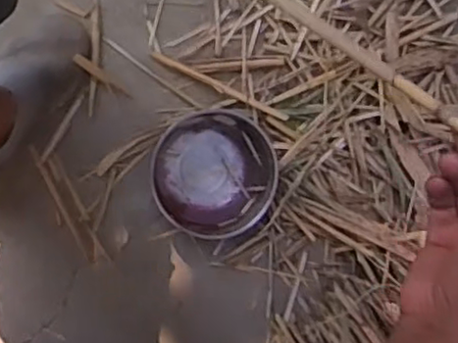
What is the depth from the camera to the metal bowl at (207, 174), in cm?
85.4
